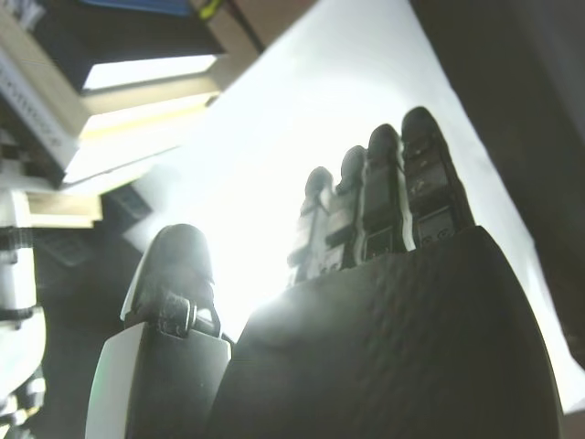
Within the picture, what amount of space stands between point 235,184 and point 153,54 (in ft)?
1.165

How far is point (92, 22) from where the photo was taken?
229mm

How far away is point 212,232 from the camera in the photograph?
686mm

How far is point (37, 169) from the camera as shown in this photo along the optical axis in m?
0.278

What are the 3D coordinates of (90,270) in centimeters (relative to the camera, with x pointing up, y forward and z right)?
(-8.3, 67.8, -50.3)

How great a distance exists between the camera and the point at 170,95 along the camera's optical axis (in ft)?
1.027

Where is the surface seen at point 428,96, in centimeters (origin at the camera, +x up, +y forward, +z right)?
(20.6, 45.3, 17.4)

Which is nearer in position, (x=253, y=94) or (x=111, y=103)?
(x=111, y=103)

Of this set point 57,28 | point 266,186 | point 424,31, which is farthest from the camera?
point 266,186

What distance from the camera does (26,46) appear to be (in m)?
0.227

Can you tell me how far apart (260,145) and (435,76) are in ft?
1.014

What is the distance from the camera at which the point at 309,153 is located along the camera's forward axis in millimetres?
544

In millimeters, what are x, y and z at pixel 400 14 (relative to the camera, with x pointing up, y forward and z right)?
(313, 426, 125)

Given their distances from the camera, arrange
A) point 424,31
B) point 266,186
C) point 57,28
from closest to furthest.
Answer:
point 57,28, point 424,31, point 266,186

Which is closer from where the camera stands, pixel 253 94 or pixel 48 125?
pixel 48 125

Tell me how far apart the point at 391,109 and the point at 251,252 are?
41.4 centimetres

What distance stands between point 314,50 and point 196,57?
0.759 feet

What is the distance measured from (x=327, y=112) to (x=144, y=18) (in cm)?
29.3

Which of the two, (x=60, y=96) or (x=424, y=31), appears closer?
(x=60, y=96)

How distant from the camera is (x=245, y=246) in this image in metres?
0.682

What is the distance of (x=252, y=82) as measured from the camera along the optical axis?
514 mm

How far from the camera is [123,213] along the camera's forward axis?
2.158ft

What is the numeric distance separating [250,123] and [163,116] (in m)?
0.233
